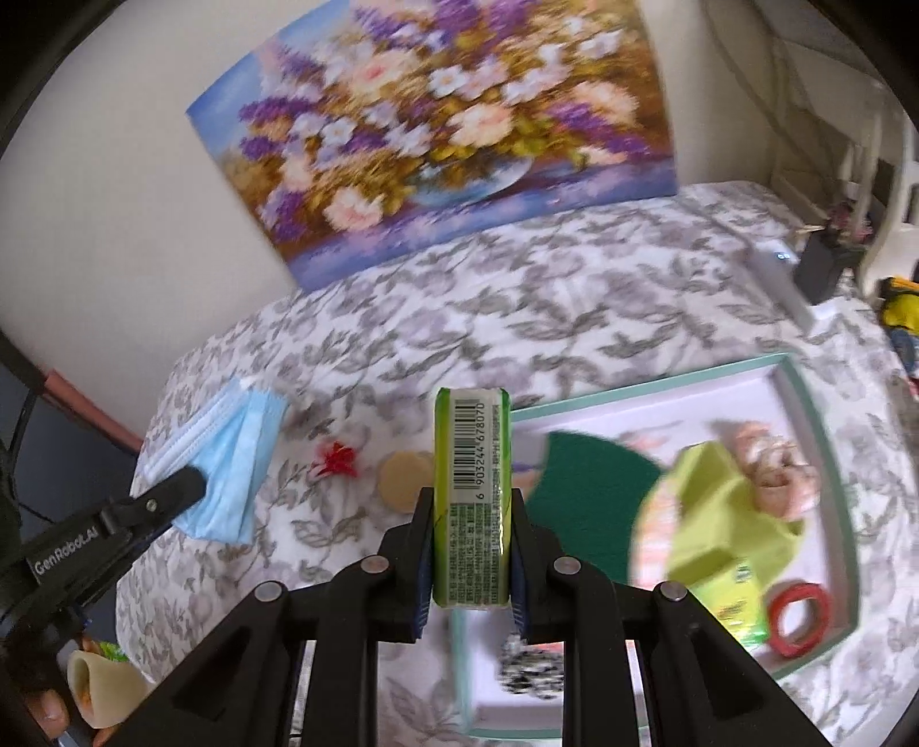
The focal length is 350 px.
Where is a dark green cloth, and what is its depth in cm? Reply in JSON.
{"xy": [586, 489], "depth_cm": 17.2}
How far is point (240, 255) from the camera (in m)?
0.501
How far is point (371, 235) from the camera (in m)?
0.445
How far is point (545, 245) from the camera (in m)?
0.383
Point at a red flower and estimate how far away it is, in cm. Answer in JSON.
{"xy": [339, 460], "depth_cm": 31.0}
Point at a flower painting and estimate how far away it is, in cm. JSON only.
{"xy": [443, 127], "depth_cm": 32.6}
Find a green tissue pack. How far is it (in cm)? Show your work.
Pixel: (471, 500)
Opposite edges: (433, 499), (511, 499)
Apparent size = 511 - 433 = 78 px
True size ≈ 2.1 cm
Depth = focal length * true size / apparent size = 350 * 2.1 / 78 = 9.4 cm
